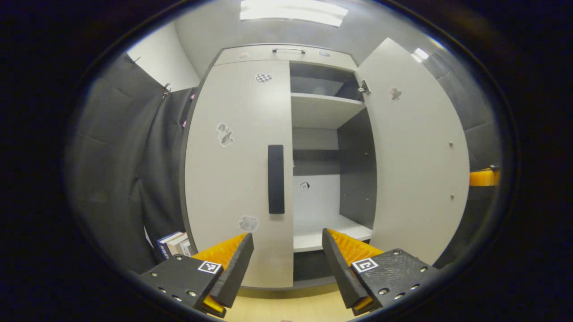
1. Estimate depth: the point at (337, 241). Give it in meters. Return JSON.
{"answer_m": 0.107}
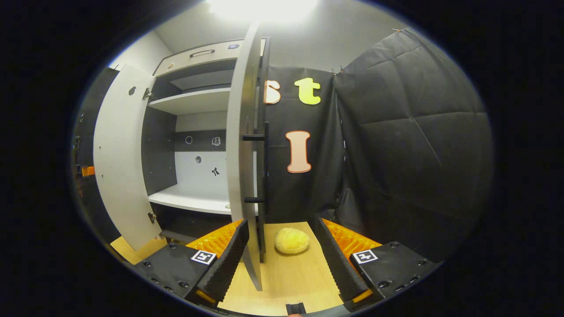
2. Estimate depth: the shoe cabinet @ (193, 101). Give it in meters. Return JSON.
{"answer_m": 0.347}
